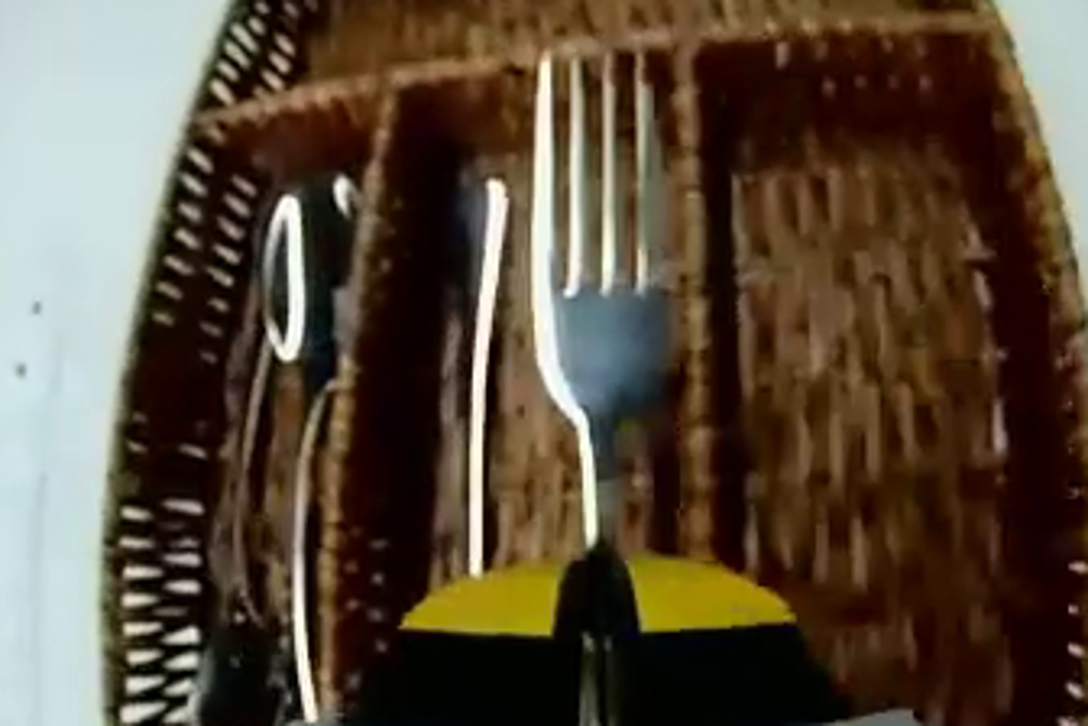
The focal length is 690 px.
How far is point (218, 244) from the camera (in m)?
0.211
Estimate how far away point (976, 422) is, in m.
0.152
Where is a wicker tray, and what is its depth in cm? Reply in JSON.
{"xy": [875, 442], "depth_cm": 15.7}
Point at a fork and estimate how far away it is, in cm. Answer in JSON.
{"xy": [603, 299], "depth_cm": 13.0}
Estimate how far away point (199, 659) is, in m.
0.172
